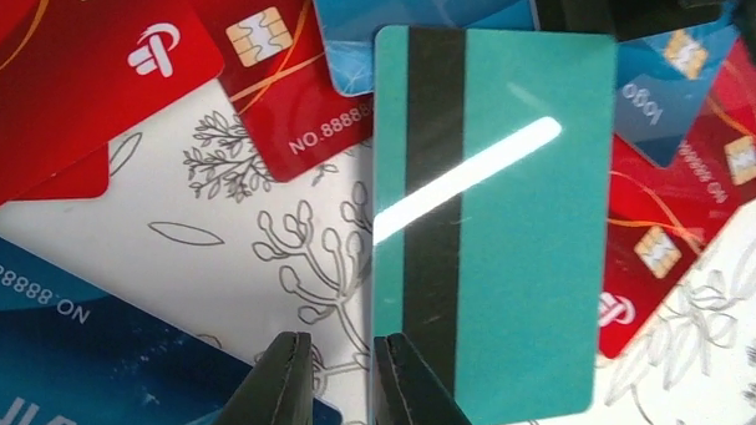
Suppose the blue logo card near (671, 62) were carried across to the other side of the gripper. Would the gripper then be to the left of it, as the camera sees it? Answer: no
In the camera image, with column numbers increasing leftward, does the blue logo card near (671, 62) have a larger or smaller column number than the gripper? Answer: smaller
